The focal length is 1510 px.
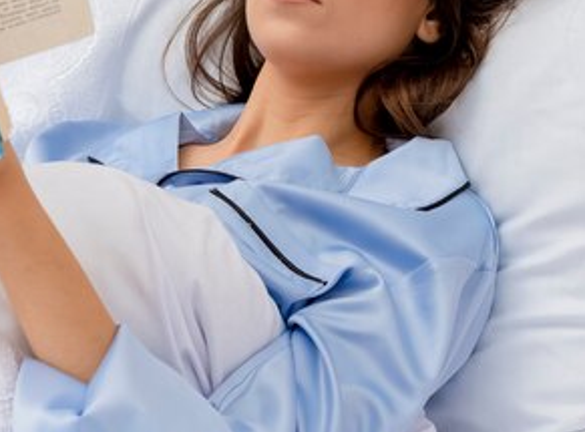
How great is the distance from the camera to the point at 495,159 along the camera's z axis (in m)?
1.44

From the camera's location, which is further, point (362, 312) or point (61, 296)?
point (362, 312)

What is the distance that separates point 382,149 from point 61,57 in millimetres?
393

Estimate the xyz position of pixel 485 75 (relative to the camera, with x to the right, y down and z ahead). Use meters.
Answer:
(0.19, -0.14, 1.46)

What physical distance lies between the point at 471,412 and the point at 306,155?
0.28 metres

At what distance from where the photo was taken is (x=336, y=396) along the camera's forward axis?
1.24 m

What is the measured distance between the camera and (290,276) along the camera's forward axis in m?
1.31

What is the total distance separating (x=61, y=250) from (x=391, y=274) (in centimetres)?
35

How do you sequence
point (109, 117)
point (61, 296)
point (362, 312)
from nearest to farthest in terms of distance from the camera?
point (61, 296) < point (362, 312) < point (109, 117)

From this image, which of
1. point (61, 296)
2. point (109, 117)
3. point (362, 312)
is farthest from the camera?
point (109, 117)

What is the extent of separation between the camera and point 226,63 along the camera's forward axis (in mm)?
1694

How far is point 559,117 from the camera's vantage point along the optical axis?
55.3 inches

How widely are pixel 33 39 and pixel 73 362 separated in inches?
11.3

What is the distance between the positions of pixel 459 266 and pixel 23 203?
0.43m

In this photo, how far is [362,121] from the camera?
152 cm

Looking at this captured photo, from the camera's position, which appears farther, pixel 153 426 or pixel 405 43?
pixel 405 43

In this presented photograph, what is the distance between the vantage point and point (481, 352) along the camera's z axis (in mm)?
1414

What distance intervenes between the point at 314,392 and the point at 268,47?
37 cm

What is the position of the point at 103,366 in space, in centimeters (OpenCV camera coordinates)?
(-14, 11, 112)

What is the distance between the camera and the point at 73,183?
1.25 meters

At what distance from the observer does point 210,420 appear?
1.15 meters

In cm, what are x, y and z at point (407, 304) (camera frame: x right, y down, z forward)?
(10, 8, 132)
